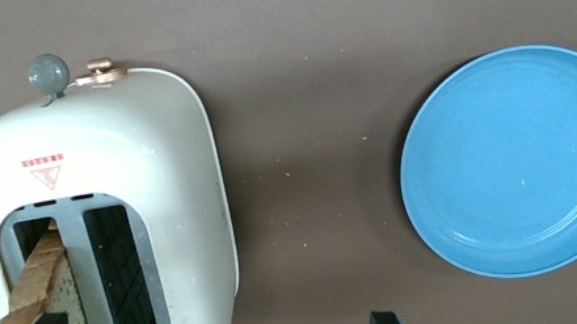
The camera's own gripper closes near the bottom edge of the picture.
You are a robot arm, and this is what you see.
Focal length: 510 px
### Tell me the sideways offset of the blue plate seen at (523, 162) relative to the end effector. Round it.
right 24 cm

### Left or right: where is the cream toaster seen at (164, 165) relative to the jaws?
left

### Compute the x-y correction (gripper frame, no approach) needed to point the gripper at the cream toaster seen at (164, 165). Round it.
left 4 cm; up 3 cm

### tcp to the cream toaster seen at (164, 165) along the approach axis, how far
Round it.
about 12 cm

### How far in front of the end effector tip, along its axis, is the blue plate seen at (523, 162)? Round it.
about 27 cm

